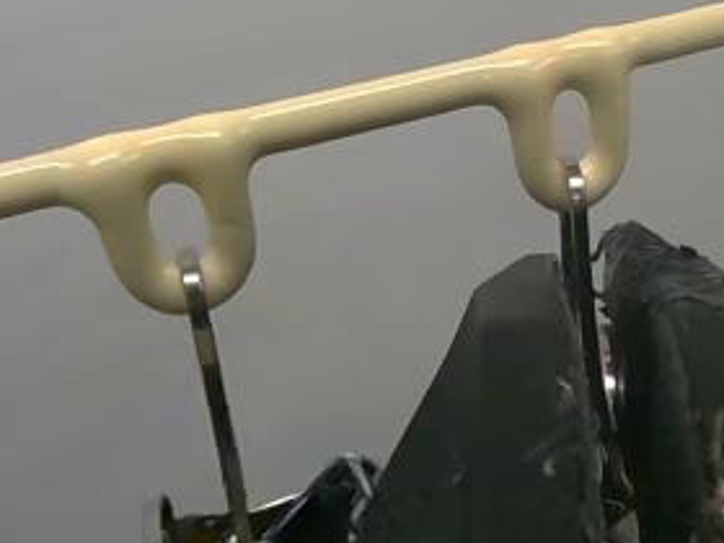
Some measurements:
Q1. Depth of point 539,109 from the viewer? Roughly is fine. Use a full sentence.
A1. The distance between the lens and point 539,109 is 4 inches.

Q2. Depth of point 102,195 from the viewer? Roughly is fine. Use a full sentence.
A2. The distance between the lens and point 102,195 is 4 inches.

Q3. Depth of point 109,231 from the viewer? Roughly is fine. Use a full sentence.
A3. The distance between the lens and point 109,231 is 5 inches.

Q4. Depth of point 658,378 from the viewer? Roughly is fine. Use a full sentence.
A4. The distance between the lens and point 658,378 is 3 inches.

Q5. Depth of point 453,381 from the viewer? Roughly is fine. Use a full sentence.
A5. The distance between the lens and point 453,381 is 3 inches.

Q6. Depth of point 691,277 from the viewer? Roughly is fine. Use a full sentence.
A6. The distance between the lens and point 691,277 is 3 inches.

